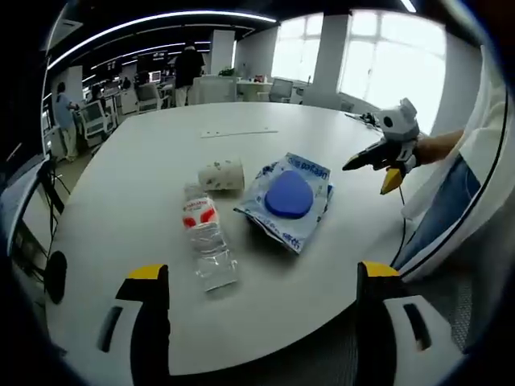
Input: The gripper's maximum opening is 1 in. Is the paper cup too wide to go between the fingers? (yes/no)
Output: yes
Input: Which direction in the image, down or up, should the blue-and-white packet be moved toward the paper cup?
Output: up
